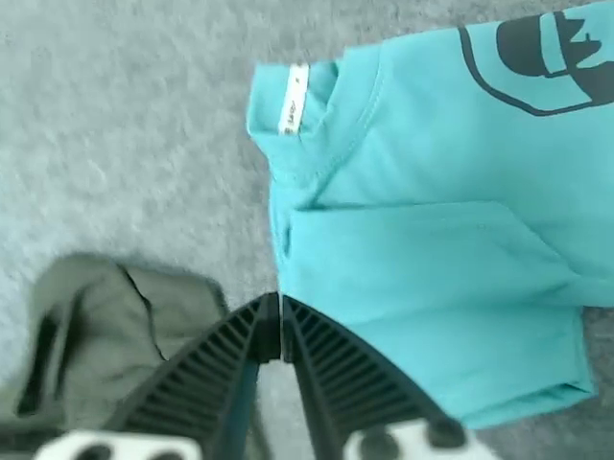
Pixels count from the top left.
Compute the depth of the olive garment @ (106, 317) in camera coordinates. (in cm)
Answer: 25.1 centimeters
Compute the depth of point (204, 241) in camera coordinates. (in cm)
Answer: 25.6 centimeters
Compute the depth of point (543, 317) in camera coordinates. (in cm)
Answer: 20.6 centimeters
